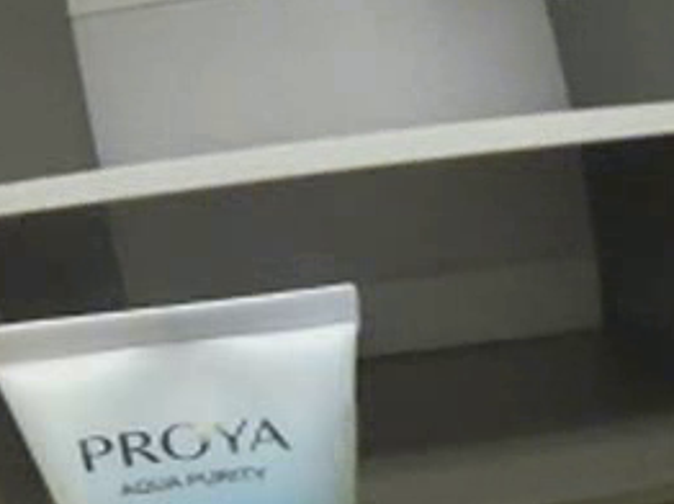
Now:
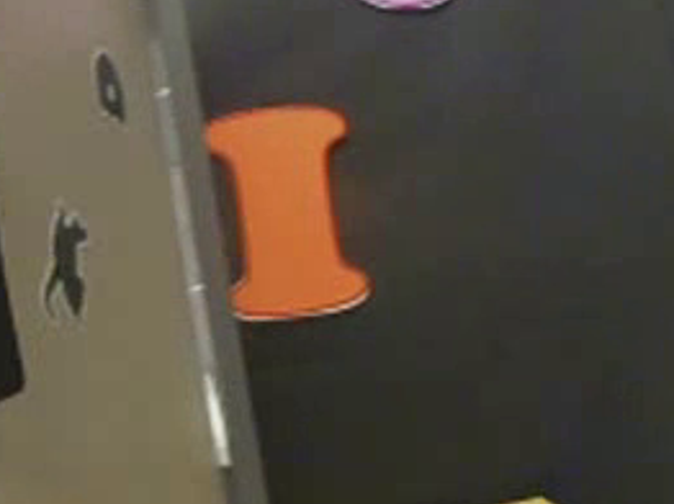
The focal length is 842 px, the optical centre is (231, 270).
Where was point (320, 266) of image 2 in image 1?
hidden
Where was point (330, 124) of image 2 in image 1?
out of view
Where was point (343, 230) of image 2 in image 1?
hidden
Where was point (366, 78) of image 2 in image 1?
out of view
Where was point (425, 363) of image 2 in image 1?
out of view
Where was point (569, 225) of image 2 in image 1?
out of view
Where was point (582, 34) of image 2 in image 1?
out of view
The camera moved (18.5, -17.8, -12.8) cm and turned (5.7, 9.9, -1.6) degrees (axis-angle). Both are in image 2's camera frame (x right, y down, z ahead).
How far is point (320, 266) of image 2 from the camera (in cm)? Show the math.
Same point in image 1: hidden, so can't triangulate
Depth by eye ≈ 107.8 cm
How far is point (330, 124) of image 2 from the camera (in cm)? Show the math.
Same point in image 1: out of view, so can't triangulate
Depth by eye ≈ 107.2 cm
